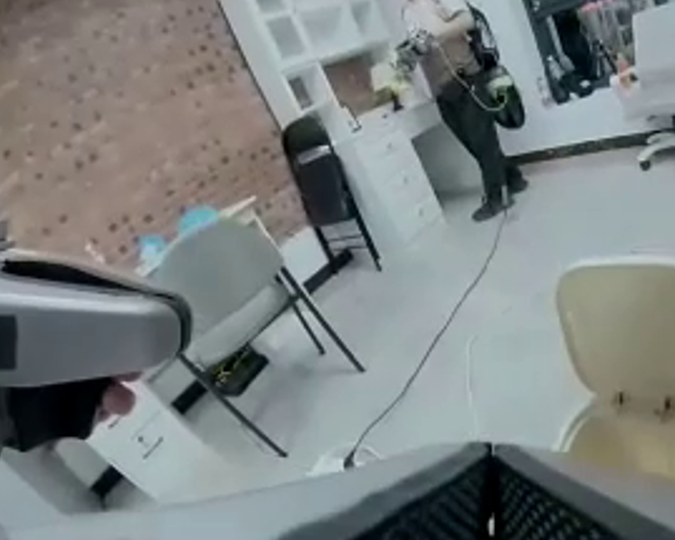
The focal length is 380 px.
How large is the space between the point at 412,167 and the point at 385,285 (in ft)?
2.38

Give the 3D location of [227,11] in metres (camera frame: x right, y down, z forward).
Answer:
(-0.757, -1.499, 2.133)

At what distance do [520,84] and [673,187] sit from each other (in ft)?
4.46

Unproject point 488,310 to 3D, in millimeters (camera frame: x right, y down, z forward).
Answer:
(566, 160, 1375)

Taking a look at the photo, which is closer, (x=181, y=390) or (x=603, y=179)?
(x=603, y=179)

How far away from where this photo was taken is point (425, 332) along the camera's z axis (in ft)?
4.91

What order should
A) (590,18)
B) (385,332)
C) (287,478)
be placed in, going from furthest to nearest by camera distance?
(590,18), (385,332), (287,478)

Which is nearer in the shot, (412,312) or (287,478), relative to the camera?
(287,478)

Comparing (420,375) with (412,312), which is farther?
(412,312)

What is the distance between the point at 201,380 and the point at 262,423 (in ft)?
1.39

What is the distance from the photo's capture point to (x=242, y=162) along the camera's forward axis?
7.659ft

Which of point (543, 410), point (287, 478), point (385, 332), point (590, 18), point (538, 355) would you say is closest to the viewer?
point (543, 410)

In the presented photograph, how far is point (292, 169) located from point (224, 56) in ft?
2.61

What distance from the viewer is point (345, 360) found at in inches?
65.44

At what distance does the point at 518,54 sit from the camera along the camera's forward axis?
6.971 feet

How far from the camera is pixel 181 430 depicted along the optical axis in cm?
165.4

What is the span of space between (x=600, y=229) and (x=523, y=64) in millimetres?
1462

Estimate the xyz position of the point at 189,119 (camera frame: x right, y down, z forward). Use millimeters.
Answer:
(-864, -817, 2158)

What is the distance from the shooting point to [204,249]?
3.711ft

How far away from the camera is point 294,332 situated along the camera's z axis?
7.026ft

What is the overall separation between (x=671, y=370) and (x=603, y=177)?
193.2 centimetres

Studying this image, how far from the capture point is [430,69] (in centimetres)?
190.6

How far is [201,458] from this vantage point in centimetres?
165.4
